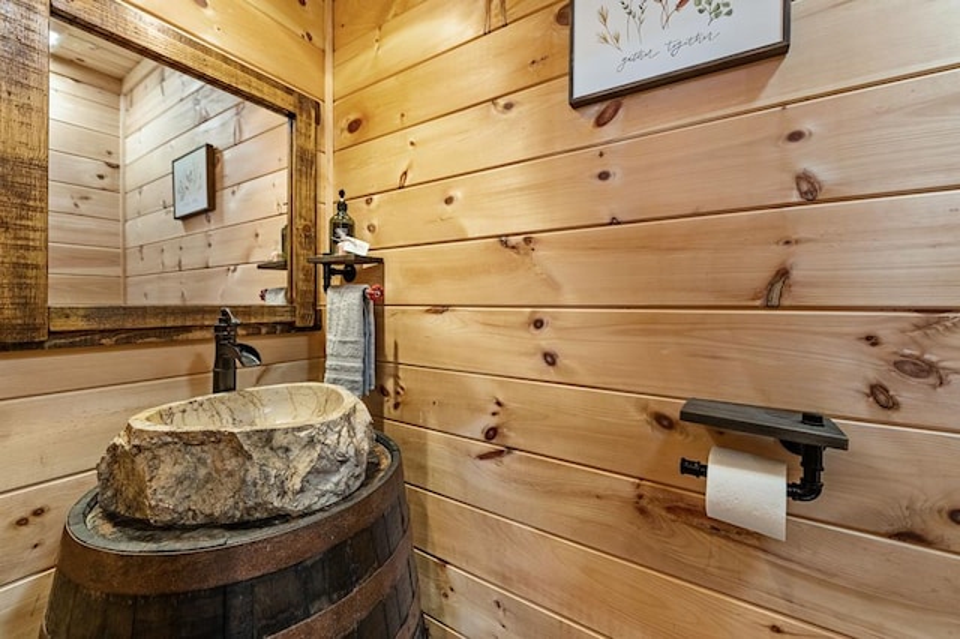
[INFO] length of the soap dispenser bottle near (339, 224) (centimetres): 16.4
[INFO] the stone vessel sink near (239, 455) real-world length (centimetres): 39.5
[INFO] width (the toilet paper roll near (747, 491)) (centimetres): 12.1
[INFO] true width of the soap dispenser bottle near (339, 224) (centimetres): 6.0
